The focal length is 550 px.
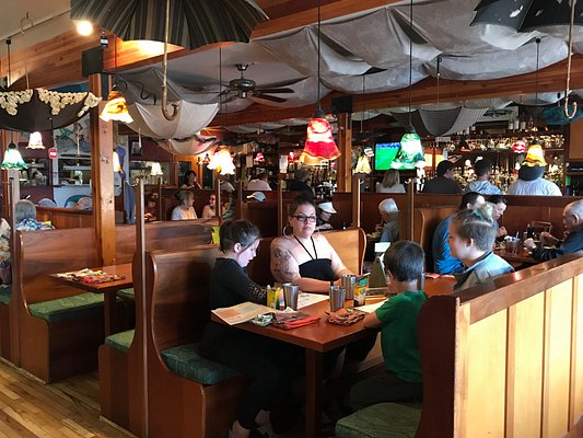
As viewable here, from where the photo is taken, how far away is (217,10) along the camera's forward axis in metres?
2.53

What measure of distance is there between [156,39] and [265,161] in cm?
1293

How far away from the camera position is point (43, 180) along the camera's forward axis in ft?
38.5

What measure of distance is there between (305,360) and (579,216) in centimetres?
294

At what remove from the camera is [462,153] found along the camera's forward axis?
11854mm

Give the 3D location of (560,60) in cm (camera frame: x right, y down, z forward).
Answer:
(306, -180, 626)

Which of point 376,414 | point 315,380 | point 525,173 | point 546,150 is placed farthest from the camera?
point 546,150

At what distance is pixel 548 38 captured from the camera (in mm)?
5490

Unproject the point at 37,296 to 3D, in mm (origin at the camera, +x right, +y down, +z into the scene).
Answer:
(-2063, 627, 4431)

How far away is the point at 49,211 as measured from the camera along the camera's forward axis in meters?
6.46

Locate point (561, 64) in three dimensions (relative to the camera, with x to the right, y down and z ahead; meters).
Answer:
(3.26, -1.87, 6.66)

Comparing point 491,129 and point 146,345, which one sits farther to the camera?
point 491,129

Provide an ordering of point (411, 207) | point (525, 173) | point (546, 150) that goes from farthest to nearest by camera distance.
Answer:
point (546, 150) → point (525, 173) → point (411, 207)

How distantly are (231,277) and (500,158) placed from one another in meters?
9.73

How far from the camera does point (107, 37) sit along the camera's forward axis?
5429 mm

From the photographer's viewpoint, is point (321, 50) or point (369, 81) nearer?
point (321, 50)

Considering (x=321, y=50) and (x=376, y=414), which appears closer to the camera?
(x=376, y=414)

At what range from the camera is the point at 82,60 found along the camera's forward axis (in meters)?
5.65

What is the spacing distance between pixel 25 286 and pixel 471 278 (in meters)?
3.43

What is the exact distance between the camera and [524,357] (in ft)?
7.65

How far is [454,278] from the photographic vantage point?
12.6 ft

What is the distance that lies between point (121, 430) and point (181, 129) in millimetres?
3800

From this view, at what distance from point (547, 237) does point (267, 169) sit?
1057cm
